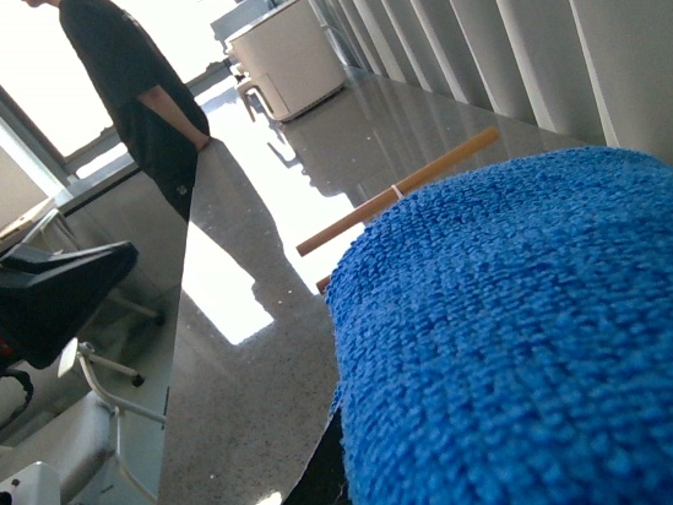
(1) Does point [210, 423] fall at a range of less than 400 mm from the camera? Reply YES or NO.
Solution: NO.
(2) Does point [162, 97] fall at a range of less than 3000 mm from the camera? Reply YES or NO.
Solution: YES.
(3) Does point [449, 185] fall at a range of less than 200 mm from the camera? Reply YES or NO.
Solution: YES.
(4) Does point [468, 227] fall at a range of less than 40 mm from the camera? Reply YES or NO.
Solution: NO.
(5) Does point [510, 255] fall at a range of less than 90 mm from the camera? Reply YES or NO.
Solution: YES.
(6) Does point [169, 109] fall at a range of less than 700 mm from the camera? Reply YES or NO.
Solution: NO.
